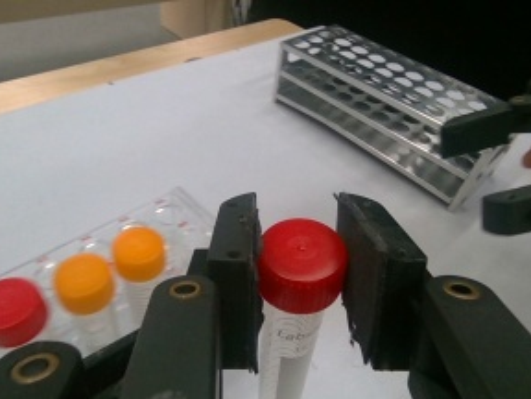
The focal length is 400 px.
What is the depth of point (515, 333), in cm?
6.1
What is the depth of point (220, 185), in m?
0.370
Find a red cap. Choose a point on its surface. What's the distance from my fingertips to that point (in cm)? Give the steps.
Where the fingertips would meet: at (291, 229), depth ≈ 11.2 cm
Red cap: at (303, 255), depth ≈ 9.6 cm
Ahead = object depth − fingertip depth = 9.6 − 11.2 = -1.6 cm
Right of the fingertips ≈ 0.1 cm
Down from the fingertips ≈ 0.6 cm
Distance = √(ahead² + right² + down²) = √((-1.6)² + 0.1² + 0.6²) = 1.7 cm
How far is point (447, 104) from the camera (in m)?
0.378
